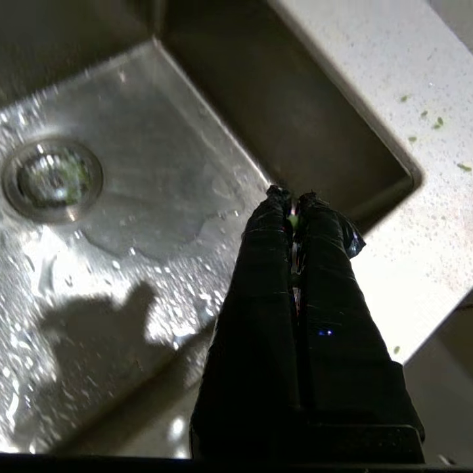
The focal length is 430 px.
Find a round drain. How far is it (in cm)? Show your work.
Position in the image: (52, 176)
Opposite edges: (52, 139), (52, 222)
Size in pixels = 222 - 139 = 83 px
True size ≈ 10.6 cm
Depth = focal length · true size / size in pixels = 430 · 10.6 / 83 = 54.9 cm
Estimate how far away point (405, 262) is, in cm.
37.8
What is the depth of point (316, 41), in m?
0.418
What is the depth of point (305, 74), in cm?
44.7
